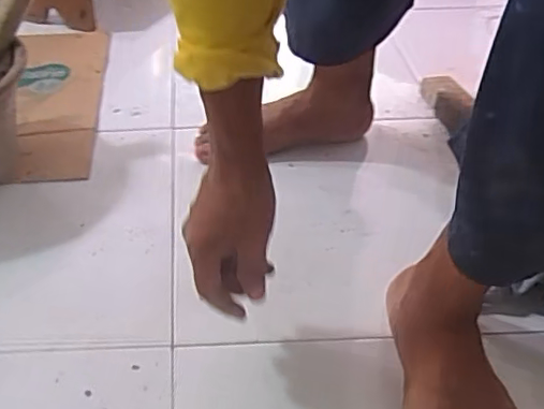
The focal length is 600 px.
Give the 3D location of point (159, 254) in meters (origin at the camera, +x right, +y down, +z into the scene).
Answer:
(-0.136, 0.060, 0.695)

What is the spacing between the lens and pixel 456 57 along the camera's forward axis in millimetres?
1429

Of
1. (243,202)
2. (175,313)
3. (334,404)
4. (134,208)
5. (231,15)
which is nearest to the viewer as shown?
(231,15)

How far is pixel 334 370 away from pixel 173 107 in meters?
0.509

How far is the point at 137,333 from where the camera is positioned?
2.004 ft

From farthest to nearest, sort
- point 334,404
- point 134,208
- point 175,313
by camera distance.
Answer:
point 134,208, point 175,313, point 334,404

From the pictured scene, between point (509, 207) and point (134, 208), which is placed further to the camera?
point (134, 208)

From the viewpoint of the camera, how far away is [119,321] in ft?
2.036

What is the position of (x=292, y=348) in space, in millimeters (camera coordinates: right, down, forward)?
(17, 143, 595)

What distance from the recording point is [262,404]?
54.9 centimetres

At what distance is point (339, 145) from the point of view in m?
0.888

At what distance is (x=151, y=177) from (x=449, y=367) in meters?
0.454

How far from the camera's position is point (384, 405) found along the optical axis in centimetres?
55.7

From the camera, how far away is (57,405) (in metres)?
0.521

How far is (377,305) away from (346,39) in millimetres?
315

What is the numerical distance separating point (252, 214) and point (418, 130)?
20.87 inches

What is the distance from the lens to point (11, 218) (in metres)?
0.700

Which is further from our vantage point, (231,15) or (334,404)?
(334,404)

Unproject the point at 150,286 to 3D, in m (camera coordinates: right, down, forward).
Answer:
(-0.139, 0.092, 0.659)

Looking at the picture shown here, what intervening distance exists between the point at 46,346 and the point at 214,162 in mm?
271

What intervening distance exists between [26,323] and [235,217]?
29.1 centimetres

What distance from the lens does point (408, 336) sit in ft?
1.800
